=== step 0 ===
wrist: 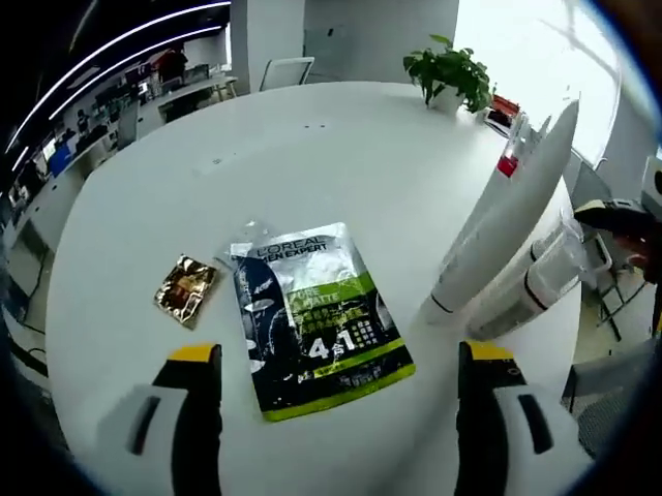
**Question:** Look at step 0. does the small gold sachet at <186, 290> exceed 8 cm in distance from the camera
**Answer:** Yes.

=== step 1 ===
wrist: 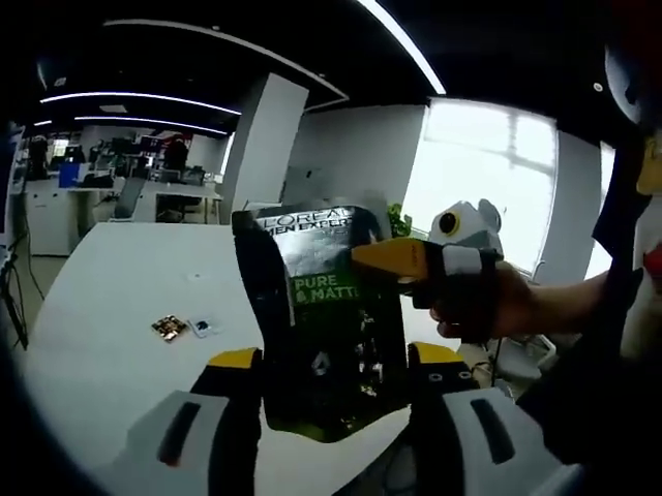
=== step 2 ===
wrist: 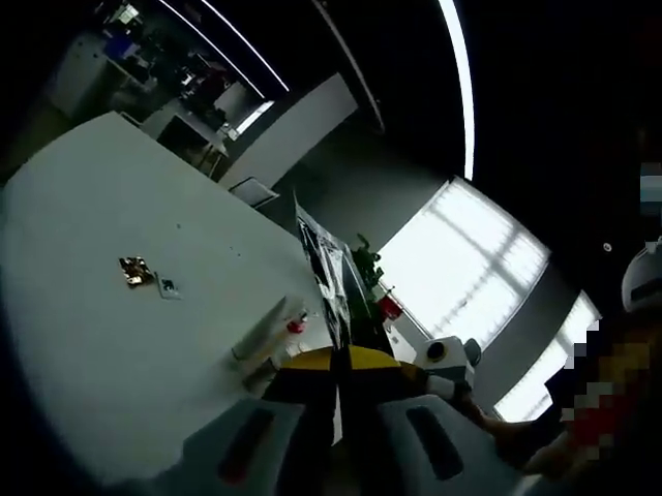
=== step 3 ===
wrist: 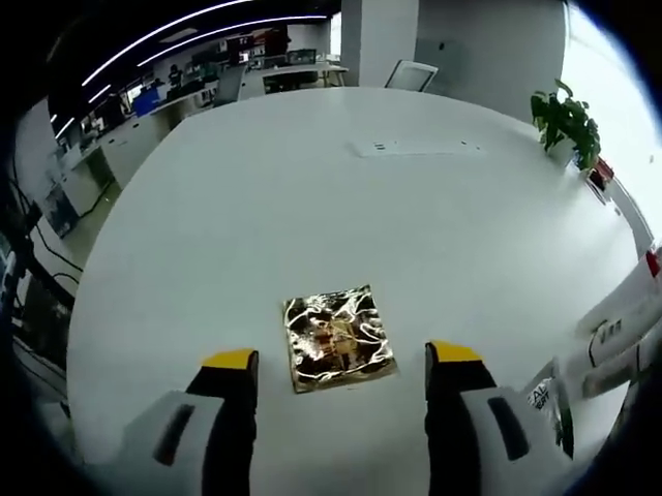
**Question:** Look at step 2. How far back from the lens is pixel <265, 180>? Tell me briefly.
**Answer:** Depth: 299.7 cm.

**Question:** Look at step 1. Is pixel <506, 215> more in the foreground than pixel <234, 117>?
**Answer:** Yes.

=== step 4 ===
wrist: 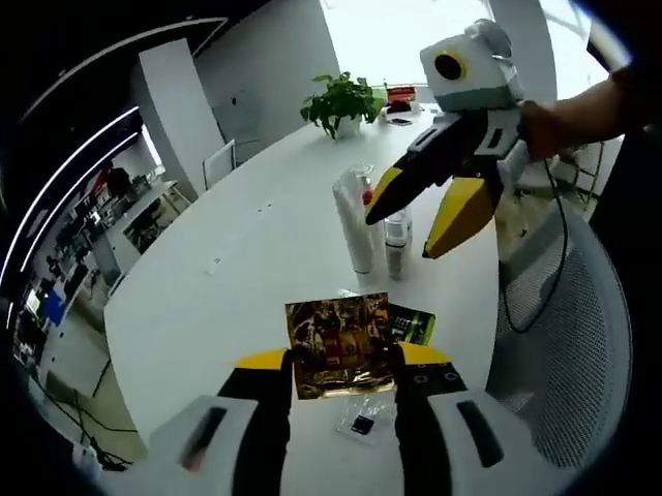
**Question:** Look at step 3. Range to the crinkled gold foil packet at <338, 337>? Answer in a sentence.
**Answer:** I'd say 13.2 cm.

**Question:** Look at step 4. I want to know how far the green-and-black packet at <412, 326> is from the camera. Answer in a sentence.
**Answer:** The green-and-black packet at <412, 326> sits about 27.5 cm away.

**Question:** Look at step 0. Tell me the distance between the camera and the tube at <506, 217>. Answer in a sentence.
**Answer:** Its depth is about 7.5 cm.

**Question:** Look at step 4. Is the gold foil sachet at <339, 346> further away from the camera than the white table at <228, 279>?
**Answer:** No.

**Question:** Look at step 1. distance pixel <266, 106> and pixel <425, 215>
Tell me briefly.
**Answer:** Roughly 254.4 cm.

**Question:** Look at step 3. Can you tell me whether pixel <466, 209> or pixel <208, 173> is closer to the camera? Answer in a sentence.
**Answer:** It looks like pixel <466, 209> is nearer.

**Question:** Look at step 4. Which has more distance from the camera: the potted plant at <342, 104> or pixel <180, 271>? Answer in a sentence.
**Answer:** The potted plant at <342, 104> is more distant.

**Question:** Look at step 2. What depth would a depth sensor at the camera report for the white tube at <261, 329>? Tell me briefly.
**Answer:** Somewhere near 28.9 cm.

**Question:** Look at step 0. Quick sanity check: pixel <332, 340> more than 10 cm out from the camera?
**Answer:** Yes.

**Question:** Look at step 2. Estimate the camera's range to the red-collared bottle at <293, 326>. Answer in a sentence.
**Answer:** I'd say 34.0 cm.

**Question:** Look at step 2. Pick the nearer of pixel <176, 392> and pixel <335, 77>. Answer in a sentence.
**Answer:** The closer one is pixel <176, 392>.

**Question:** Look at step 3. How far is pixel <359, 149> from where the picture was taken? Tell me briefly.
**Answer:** 29.5 cm or so.

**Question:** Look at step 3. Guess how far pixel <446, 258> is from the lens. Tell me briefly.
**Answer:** Roughly 17.1 cm.

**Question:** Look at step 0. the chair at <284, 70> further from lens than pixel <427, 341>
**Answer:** Yes.

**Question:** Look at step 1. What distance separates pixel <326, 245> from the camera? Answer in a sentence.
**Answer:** I'd estimate 13.2 cm.

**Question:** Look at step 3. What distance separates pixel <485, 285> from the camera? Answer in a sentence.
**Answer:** The camera is 15.2 cm from pixel <485, 285>.

